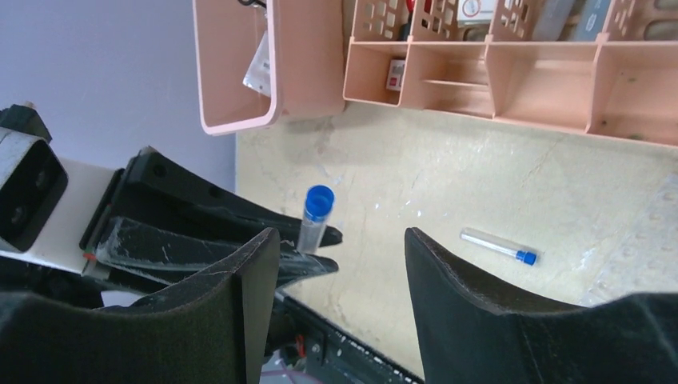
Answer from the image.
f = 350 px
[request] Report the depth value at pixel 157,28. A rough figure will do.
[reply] In this image, the depth of pixel 157,28 is roughly 27 in.
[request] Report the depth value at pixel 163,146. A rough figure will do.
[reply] In this image, the depth of pixel 163,146 is roughly 28 in.
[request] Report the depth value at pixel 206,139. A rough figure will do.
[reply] In this image, the depth of pixel 206,139 is roughly 31 in.
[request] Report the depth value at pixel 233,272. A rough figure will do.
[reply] In this image, the depth of pixel 233,272 is roughly 4 in.
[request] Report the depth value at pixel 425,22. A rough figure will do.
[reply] In this image, the depth of pixel 425,22 is roughly 14 in.
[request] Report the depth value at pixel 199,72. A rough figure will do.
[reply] In this image, the depth of pixel 199,72 is roughly 21 in.
